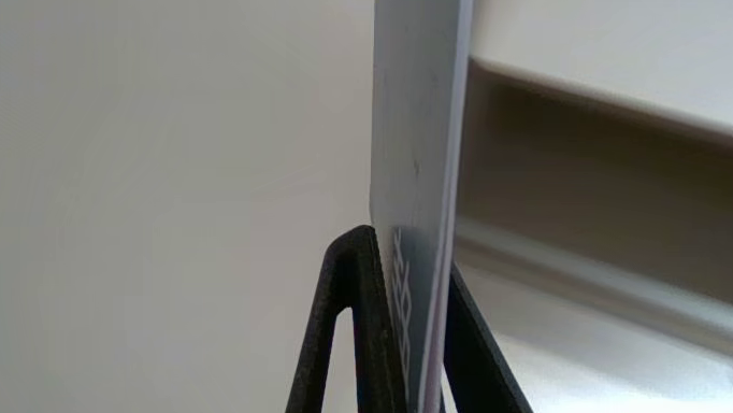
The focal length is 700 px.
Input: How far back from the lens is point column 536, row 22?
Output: 106.1 centimeters
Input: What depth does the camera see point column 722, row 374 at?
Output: 109.6 centimeters
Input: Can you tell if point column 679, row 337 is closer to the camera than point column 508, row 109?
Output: yes
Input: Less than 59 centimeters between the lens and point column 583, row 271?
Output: no
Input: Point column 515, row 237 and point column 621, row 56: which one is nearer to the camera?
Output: point column 621, row 56
